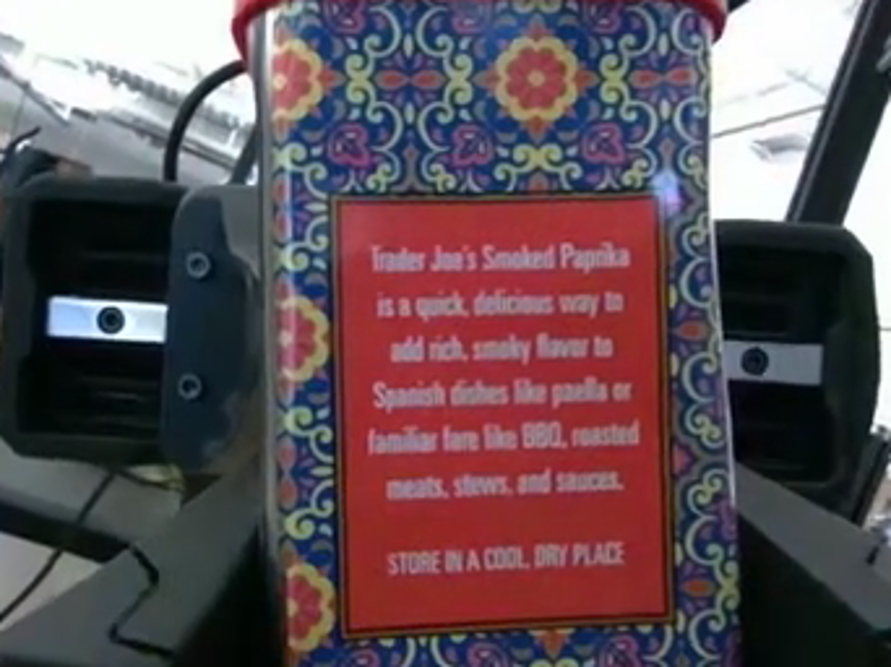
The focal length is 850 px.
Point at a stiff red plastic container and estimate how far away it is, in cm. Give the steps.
Pixel: (501, 506)
Endpoints: (272, 366), (720, 356)
Size in the image = sqrt((720 - 272)**2 + (366 - 356)**2) = 448 px
True size ~ 4.0 cm
Depth = focal length * true size / size in the image = 850 * 4.0 / 448 = 7.6 cm
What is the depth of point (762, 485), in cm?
8.9
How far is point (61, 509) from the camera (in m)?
1.052
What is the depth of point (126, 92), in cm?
493.7
